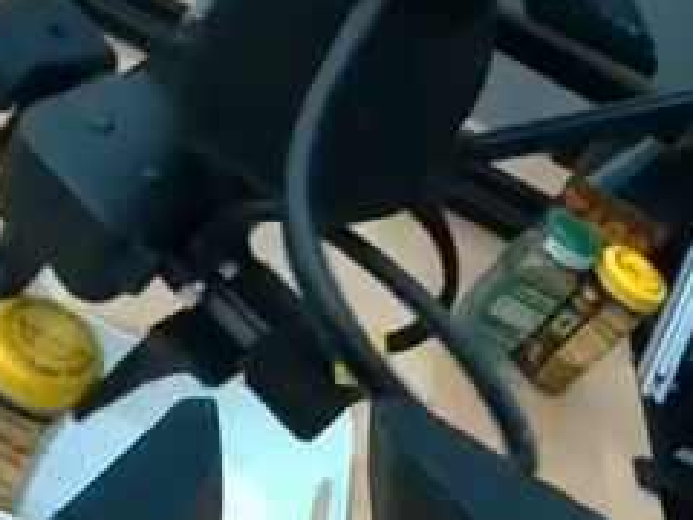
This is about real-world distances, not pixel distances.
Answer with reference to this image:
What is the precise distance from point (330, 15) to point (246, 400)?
0.306m

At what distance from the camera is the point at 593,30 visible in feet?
3.432

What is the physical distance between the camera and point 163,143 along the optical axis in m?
0.249

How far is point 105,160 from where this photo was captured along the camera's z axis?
23.8cm

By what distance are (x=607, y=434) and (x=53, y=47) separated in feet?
1.704

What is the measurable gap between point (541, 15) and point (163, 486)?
1031mm

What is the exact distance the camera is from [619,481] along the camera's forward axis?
66.6 cm

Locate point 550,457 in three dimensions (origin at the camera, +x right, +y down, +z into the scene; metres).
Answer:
(0.132, 0.132, 0.644)

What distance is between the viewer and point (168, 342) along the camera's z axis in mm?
291

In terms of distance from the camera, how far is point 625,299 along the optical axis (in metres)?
0.639

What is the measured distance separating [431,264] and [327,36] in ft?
1.779

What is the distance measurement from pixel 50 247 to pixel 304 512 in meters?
0.239

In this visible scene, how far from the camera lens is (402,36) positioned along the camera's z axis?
0.197 meters

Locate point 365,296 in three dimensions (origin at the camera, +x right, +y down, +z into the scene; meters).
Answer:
(0.010, 0.026, 0.662)

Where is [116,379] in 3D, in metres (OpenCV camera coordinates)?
(-0.081, 0.042, 0.320)

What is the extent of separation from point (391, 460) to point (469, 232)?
708mm

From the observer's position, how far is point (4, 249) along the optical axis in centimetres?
32.2

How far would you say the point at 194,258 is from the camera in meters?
0.260
